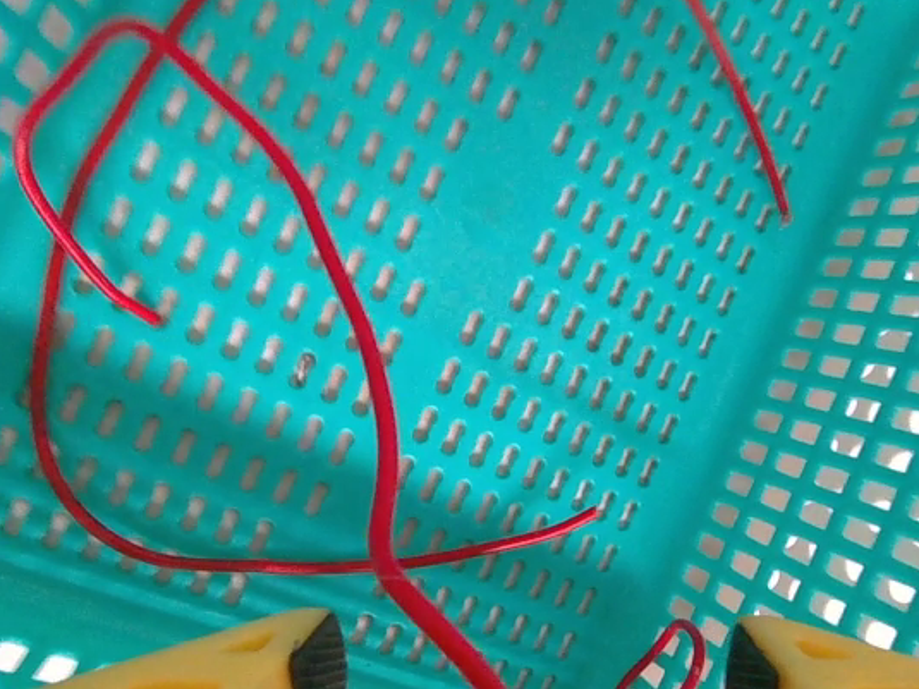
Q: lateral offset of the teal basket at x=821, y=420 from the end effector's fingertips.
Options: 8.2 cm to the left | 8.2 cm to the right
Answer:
8.2 cm to the right
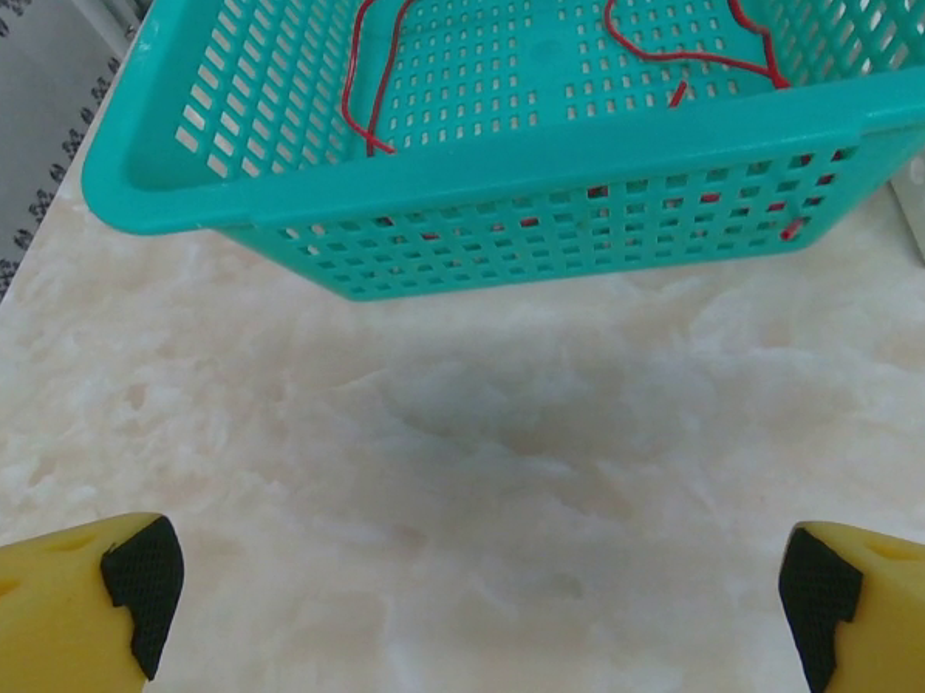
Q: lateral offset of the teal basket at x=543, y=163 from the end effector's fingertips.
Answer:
1.4 cm to the right
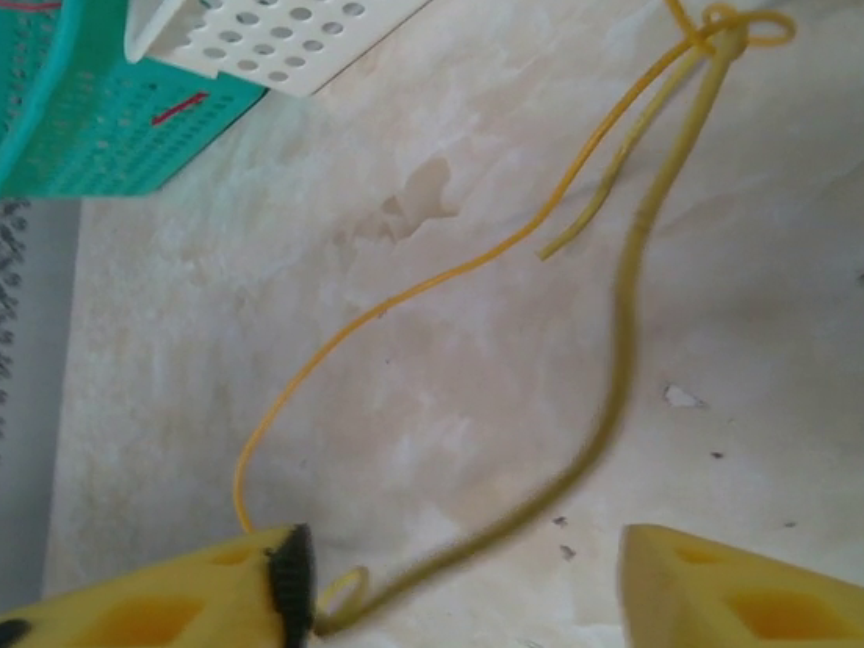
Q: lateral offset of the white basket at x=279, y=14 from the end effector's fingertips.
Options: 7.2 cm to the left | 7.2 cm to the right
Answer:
7.2 cm to the left
